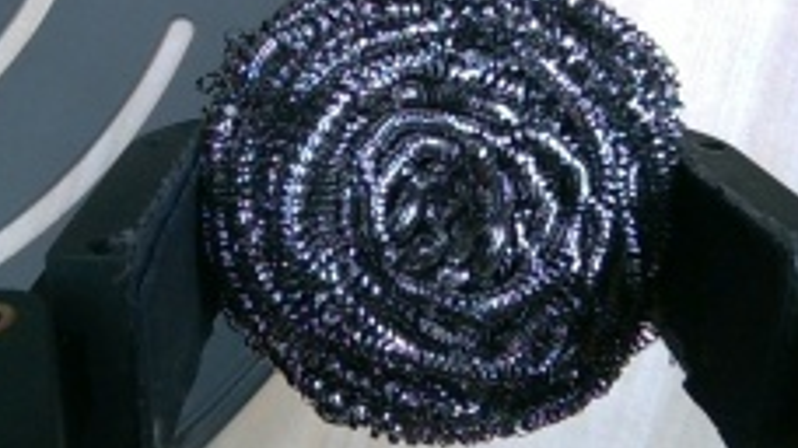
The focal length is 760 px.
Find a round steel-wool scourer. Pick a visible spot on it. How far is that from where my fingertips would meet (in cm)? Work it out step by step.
Where the fingertips would meet: pixel (422, 176), depth ≈ 11.4 cm
Round steel-wool scourer: pixel (442, 134), depth ≈ 8.3 cm
Forward = object depth - fingertip depth = 8.3 - 11.4 = -3.1 cm
Right of the fingertips ≈ 0.0 cm
Down from the fingertips ≈ -0.7 cm
Distance = sqrt(forward^2 + right^2 + down^2) = sqrt((-3.1)^2 + 0.0^2 + (-0.7)^2) = 3.2 cm
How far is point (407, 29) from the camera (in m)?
0.084
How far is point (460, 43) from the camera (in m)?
0.083
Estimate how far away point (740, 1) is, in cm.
23.0
